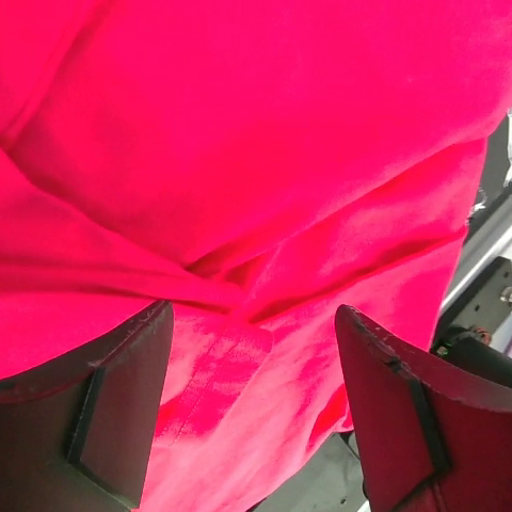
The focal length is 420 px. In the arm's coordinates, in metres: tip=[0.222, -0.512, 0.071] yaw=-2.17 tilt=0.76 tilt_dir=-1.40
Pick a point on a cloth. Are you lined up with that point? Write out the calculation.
Cloth: pixel (256, 164)
Going straight down, the gripper lands at: (217, 286)
Offset right in the image ≈ 0.027 m
Offset up in the image ≈ 0.046 m
Image right, in the arm's axes = (cos(yaw), sin(yaw)) = (cos(-2.17), sin(-2.17)) = (-0.564, -0.826)
Image up, in the arm's axes = (-sin(yaw), cos(yaw)) = (0.826, -0.564)
Move = offset right × image right + offset up × image up = 0.027 × (-0.564, -0.826) + 0.046 × (0.826, -0.564) = (0.023, -0.048) m
New position = tip + move = (0.222, -0.512) + (0.023, -0.048) = (0.245, -0.560) m
Distance to move = √(0.023² + (-0.048)²) = 0.053 m
Lined up (within 0.02 m)? 0.053 ≥ 0.02, so no
